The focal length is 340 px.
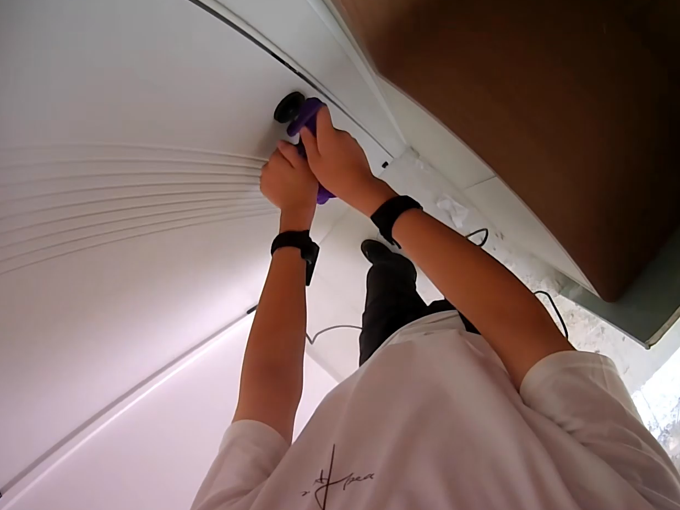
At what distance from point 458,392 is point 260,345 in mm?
239

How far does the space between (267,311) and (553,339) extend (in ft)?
1.117

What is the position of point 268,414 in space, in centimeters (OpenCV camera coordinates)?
(-8.2, 17.4, 34.1)

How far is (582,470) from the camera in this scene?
0.143m

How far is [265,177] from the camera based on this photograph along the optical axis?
1.613 feet

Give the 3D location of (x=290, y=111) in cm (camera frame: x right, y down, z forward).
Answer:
(-7.2, -20.8, 45.5)

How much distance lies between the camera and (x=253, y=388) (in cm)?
36.2

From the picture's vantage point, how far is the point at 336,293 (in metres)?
1.552

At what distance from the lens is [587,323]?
122.5 centimetres

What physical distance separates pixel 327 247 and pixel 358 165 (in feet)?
3.660

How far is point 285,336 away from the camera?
406mm

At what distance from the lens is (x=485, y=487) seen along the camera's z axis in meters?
0.173

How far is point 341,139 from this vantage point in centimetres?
44.3

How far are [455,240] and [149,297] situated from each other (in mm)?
647

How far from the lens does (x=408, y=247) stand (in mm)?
402

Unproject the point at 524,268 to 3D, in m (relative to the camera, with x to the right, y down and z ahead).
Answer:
(0.769, 0.040, 1.273)

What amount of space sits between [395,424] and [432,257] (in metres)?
0.197

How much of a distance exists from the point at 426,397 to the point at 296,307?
210 millimetres
